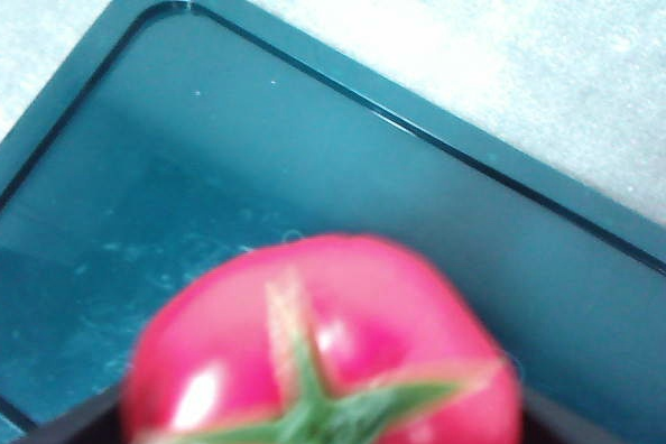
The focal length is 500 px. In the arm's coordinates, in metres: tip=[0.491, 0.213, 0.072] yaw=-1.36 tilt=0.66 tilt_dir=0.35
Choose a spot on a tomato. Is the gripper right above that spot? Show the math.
Tomato: pixel (325, 394)
Where the gripper would land: (320, 389)
Gap right in the picture ≈ 0.004 m
Gap up in the picture ≈ -0.003 m
Picture right, in the arm's axes = (cos(yaw), sin(yaw)) = (cos(-1.36), sin(-1.36)) = (0.209, -0.978)
Picture up, in the arm's axes = (-sin(yaw), cos(yaw)) = (0.978, 0.209)
Move = gap right × picture right + gap up × picture up = 0.004 × (0.209, -0.978) + (-0.003) × (0.978, 0.209) = (-0.002, -0.005) m
Target = tip + move = (0.491, 0.213) + (-0.002, -0.005) = (0.489, 0.208) m
Length of the move = √((-0.002)² + (-0.005)²) = 0.005 m
Lined up (within 0.02 m)? 0.005 < 0.02, so yes
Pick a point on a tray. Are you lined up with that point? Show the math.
Tray: pixel (173, 169)
Where the gripper would land: (320, 389)
Gap right in the picture ≈ -0.049 m
Gap up in the picture ≈ 0.068 m
Picture right, in the arm's axes = (cos(yaw), sin(yaw)) = (cos(-1.36), sin(-1.36)) = (0.209, -0.978)
Picture up, in the arm's axes = (-sin(yaw), cos(yaw)) = (0.978, 0.209)
Move = gap right × picture right + gap up × picture up = -0.049 × (0.209, -0.978) + 0.068 × (0.978, 0.209) = (0.056, 0.062) m
Target = tip + move = (0.491, 0.213) + (0.056, 0.062) = (0.547, 0.275) m
Length of the move = √(0.056² + 0.062²) = 0.084 m
Lined up (within 0.02 m)? 0.084 ≥ 0.02, so no
